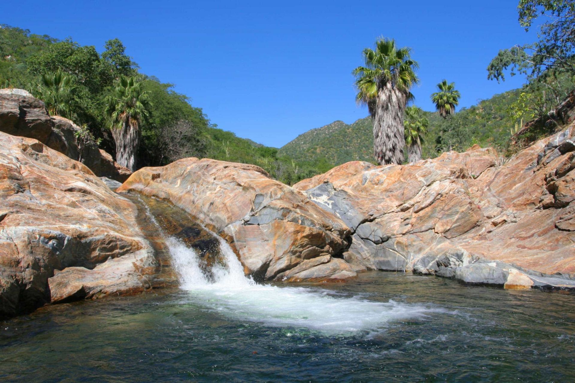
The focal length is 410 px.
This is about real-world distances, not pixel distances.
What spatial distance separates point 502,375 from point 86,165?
2260 centimetres

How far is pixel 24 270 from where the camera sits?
817cm

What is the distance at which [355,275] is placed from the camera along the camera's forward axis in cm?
1317

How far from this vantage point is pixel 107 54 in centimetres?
3669

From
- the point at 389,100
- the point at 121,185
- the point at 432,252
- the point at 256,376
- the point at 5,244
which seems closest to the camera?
the point at 256,376

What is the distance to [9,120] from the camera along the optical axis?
57.1 ft

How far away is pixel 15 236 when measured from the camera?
27.3ft

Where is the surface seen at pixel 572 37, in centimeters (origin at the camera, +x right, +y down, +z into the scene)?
(1222, -662, 1747)

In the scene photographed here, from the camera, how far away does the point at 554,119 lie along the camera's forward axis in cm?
1778

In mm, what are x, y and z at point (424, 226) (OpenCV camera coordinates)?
(5012, 1263, 14867)

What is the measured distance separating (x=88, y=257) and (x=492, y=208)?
13.2m

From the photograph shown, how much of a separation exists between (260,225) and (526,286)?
24.7 ft

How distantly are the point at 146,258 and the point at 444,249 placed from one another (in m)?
9.58

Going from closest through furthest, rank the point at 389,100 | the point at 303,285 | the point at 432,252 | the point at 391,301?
the point at 391,301 → the point at 303,285 → the point at 432,252 → the point at 389,100

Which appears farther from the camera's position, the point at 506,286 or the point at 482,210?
the point at 482,210

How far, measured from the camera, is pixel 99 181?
14359 millimetres

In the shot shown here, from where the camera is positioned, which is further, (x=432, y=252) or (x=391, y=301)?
(x=432, y=252)

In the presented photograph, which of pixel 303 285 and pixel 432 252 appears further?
pixel 432 252

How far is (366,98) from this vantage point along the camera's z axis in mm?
22828

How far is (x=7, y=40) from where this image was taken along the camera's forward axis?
5384 centimetres

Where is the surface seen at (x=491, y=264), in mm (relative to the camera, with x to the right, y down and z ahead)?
(5856, 2110, 11688)

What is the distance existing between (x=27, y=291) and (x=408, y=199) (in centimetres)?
1250

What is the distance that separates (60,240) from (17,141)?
554 cm
